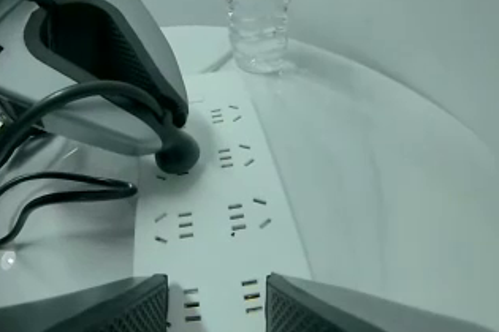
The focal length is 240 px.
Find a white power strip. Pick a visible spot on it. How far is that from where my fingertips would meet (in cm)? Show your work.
Where the fingertips would meet: pixel (204, 273), depth ≈ 10.7 cm
White power strip: pixel (214, 226), depth ≈ 12.9 cm
Forward = object depth - fingertip depth = 12.9 - 10.7 = 2.2 cm
Right of the fingertips ≈ 0.5 cm
Down from the fingertips ≈ -1.7 cm
Straight-line distance = √(forward² + right² + down²) = √(2.2² + 0.5² + (-1.7)²) = 2.8 cm
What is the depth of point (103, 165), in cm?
20.4
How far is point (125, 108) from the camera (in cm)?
10.5
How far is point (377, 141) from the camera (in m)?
0.191
